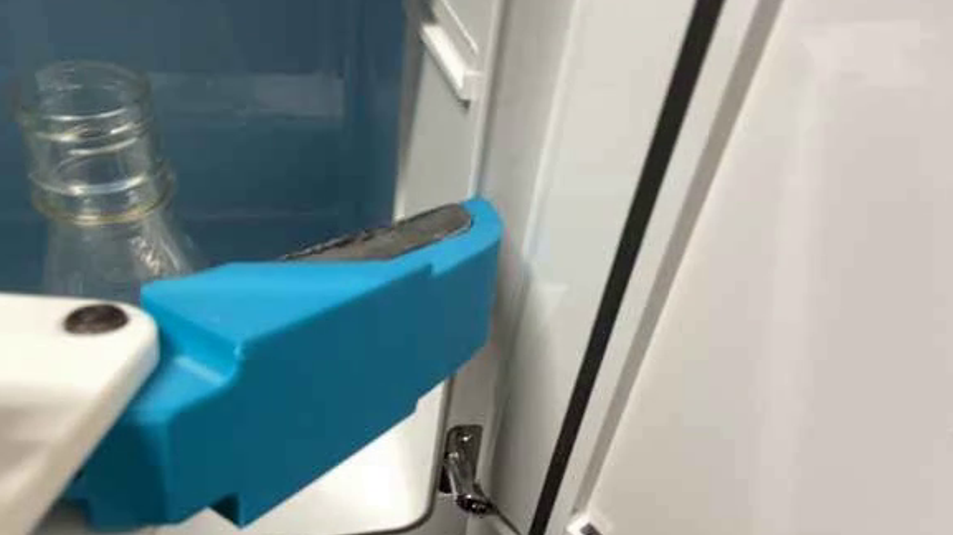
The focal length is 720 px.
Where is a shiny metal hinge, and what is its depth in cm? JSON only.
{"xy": [464, 438], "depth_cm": 23.4}
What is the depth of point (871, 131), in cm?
11.1
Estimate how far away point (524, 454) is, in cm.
20.7
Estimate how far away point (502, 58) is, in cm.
15.6
